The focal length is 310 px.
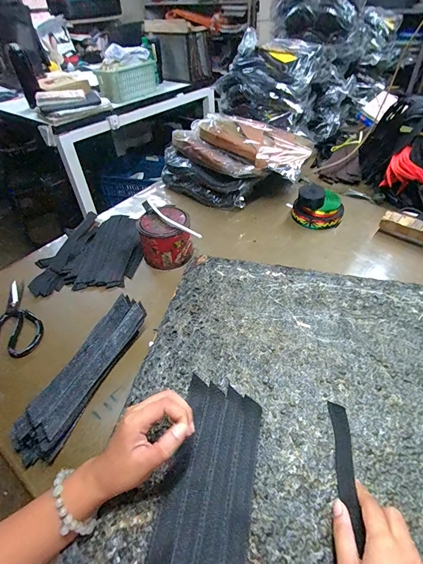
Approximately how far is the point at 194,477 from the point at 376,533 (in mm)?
187

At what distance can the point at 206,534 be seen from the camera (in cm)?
32.4

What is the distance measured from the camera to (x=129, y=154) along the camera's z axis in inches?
104.62

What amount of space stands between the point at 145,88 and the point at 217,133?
1077 millimetres

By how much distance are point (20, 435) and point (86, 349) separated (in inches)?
5.21

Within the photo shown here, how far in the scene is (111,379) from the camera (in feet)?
1.533

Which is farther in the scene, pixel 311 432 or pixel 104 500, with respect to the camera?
pixel 311 432

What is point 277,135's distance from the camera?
0.806 m

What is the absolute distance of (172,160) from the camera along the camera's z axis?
85.0cm

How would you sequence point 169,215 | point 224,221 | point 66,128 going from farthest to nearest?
point 66,128 > point 224,221 > point 169,215

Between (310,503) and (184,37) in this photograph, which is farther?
(184,37)

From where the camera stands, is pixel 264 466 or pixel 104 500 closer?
pixel 104 500

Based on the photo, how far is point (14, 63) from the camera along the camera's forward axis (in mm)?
1439

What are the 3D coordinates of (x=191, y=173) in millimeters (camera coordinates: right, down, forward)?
(-53, -284, 809)

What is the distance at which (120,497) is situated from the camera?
0.353 meters

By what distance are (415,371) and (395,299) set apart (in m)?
0.140

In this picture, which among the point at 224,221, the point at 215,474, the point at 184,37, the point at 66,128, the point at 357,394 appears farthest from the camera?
the point at 184,37

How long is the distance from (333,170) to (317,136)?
0.242 meters

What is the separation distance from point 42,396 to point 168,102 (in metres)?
1.653

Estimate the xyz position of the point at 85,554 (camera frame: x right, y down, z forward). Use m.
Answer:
(-0.130, 0.282, 0.320)

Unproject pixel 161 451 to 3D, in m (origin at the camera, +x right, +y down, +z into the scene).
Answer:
(-0.048, 0.163, 0.298)

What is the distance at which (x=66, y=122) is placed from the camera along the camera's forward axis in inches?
52.59

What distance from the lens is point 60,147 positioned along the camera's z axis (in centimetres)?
137.3
